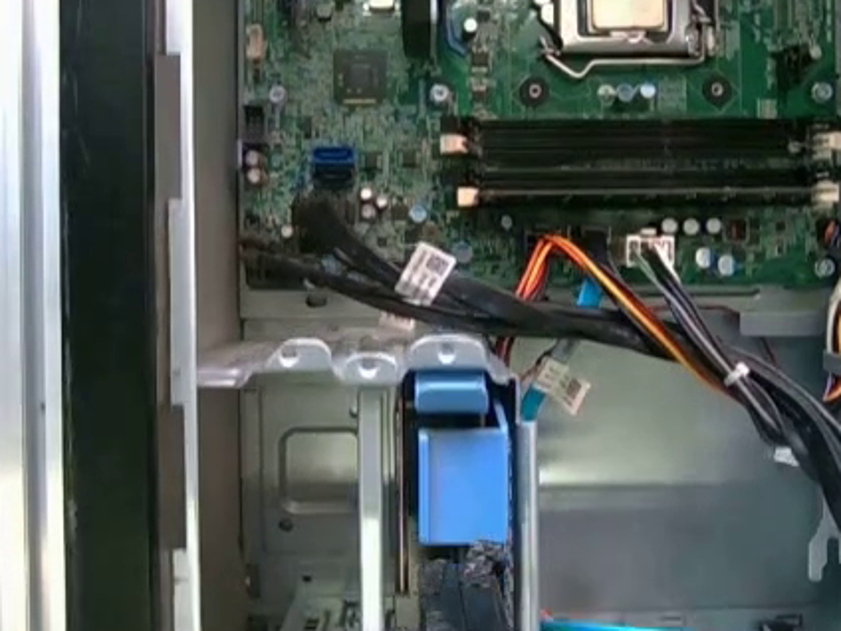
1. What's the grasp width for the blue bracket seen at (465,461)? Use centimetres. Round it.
Side to side, the width of the blue bracket seen at (465,461) is about 2 cm.
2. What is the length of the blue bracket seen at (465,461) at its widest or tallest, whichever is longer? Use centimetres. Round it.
At full length, the blue bracket seen at (465,461) measures close to 4 cm.
